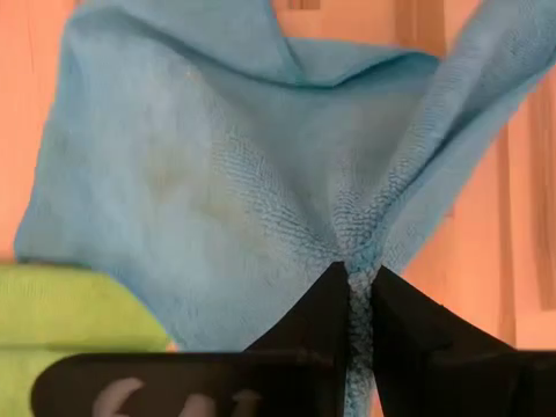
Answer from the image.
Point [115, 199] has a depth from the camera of 261 mm.
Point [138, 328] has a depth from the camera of 259 mm.
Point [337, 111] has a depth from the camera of 259 mm.
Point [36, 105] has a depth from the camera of 271 mm.
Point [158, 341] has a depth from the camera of 258 mm.
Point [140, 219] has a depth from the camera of 257 mm.
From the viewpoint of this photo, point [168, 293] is 255 mm away.
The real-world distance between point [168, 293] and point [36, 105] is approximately 156 mm.
